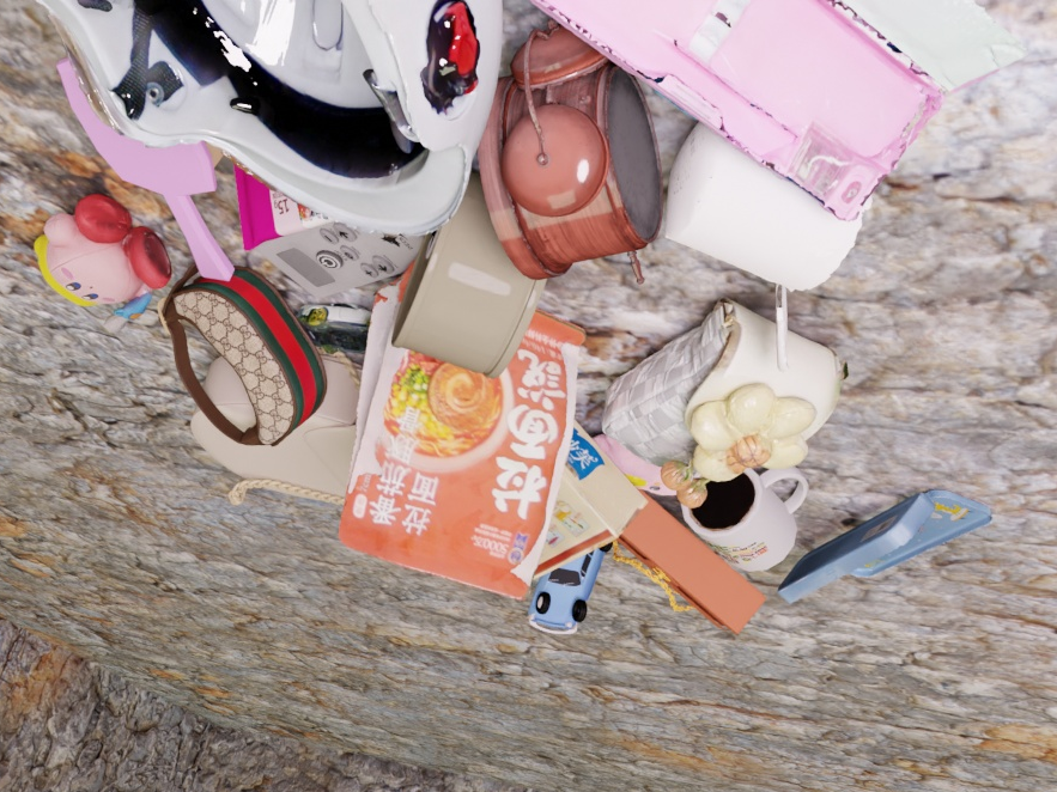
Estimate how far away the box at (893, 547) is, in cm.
101.9
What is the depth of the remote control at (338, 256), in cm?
84.8
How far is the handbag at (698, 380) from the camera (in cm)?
81.8
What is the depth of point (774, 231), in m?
0.623
